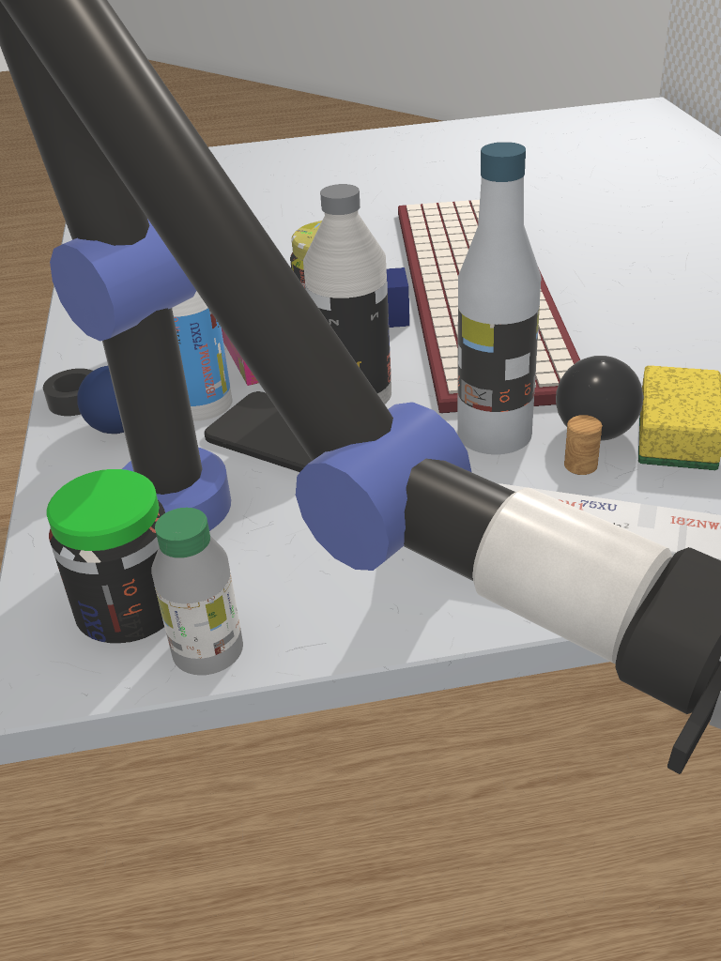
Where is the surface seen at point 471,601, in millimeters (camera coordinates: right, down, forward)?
(73, 79, 651)

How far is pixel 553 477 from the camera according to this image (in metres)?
0.753

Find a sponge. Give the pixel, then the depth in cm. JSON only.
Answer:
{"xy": [681, 418], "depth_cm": 74.3}

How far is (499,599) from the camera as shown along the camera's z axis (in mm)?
465

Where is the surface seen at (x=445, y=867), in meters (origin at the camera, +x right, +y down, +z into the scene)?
(0.108, 0.493, 1.261)

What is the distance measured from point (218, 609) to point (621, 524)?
268mm

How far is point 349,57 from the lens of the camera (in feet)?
12.581

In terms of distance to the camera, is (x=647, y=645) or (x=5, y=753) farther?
(x=5, y=753)

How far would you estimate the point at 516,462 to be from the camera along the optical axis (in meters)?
0.771

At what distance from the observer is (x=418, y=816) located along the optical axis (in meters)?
1.322

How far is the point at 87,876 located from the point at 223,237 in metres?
1.042

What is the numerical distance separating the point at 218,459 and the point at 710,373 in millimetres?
396

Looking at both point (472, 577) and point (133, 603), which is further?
point (133, 603)

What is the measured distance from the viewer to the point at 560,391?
76.7 cm

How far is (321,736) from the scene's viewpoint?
1438 mm

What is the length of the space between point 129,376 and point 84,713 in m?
0.215

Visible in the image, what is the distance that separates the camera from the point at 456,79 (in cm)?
355.1

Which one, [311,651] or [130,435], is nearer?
[311,651]
